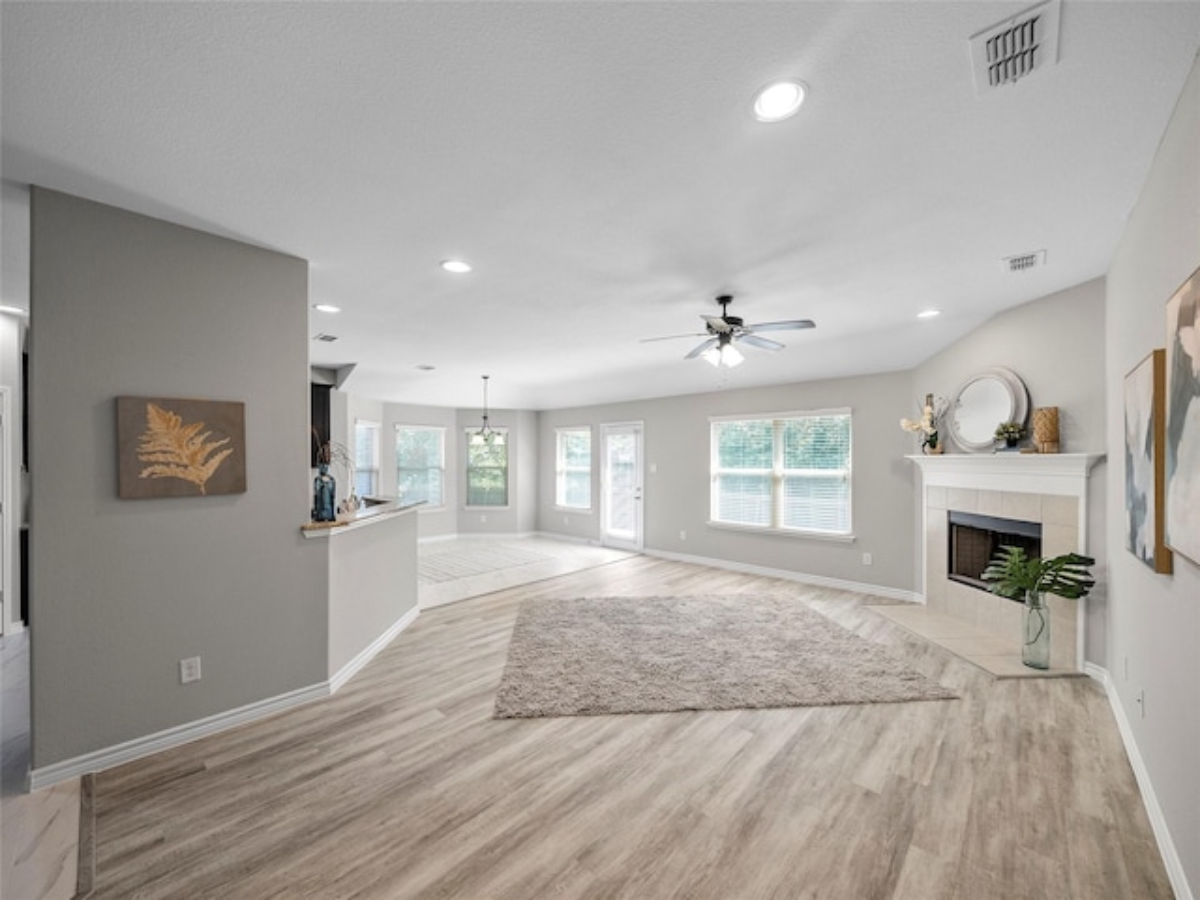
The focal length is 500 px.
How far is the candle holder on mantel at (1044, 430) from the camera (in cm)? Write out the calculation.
Endpoints: (1046, 406), (1045, 453)
Real size ≈ 33.4 cm
Apparent size = √((1046 - 1045)² + (453 - 406)²) = 47 px
Depth = focal length × real size / apparent size = 500 × 33.4 / 47 = 355.3 cm
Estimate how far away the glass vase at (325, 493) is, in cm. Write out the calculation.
Endpoints: (324, 465), (324, 522)
Real size ≈ 36.6 cm
Apparent size = 522 - 465 = 57 px
Depth = focal length × real size / apparent size = 500 × 36.6 / 57 = 321.1 cm
